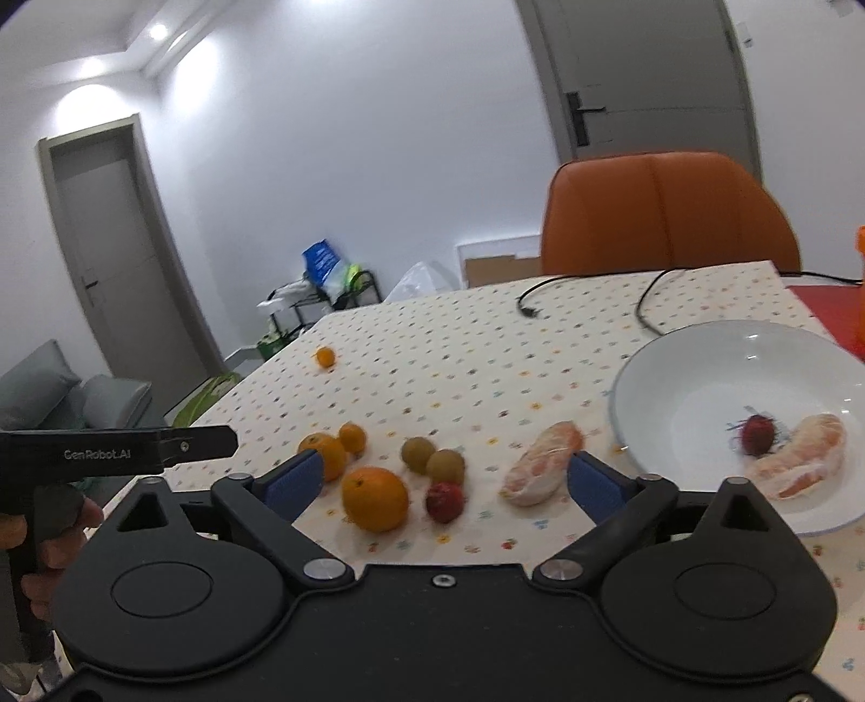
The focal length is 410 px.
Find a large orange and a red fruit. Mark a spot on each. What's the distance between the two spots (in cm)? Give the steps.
Large orange: pixel (373, 493), depth ≈ 21.6 cm
Red fruit: pixel (446, 500), depth ≈ 21.6 cm
Gap in the image plane ≈ 4.1 cm
Depth gap = 21.6 − 21.6 = 0.0 cm
Distance = √(gap in the image plane² + depth gap²) = √(4.1² + 0.0²) = 4.1 cm
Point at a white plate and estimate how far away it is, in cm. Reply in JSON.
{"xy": [692, 383], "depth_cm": 24.7}
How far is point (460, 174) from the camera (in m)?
1.58
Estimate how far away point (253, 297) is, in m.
2.35
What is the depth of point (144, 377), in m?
2.07
